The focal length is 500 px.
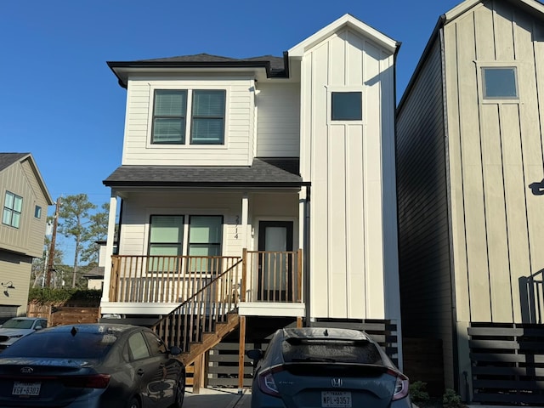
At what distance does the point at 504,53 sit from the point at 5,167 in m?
21.9

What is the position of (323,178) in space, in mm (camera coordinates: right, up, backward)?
(1172, 571, -11406)

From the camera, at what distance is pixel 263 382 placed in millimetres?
4523

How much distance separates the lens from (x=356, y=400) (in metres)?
4.38

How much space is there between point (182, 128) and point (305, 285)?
4.94 m

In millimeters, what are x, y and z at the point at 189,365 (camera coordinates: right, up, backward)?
(-1701, -3340, -10383)

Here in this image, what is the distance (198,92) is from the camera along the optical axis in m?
12.6

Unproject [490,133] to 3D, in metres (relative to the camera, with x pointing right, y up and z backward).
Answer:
(4.52, 1.45, -10.38)

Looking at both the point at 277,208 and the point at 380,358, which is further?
the point at 277,208

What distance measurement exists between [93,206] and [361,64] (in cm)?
4339

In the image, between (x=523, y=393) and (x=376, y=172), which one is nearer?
(x=523, y=393)

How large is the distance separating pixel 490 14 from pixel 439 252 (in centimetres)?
537

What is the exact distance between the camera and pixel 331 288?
1079cm

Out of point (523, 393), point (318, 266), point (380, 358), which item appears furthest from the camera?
point (318, 266)

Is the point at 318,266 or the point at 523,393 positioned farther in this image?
the point at 318,266

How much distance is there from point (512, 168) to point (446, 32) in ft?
10.8

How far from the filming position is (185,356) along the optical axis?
375 inches

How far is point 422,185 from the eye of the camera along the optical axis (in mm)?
12547

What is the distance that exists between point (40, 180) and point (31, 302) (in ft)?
21.5

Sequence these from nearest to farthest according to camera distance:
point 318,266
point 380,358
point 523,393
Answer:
point 380,358, point 523,393, point 318,266

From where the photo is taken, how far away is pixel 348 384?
14.5 ft

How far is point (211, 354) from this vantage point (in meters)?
10.8

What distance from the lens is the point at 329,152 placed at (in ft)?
37.8
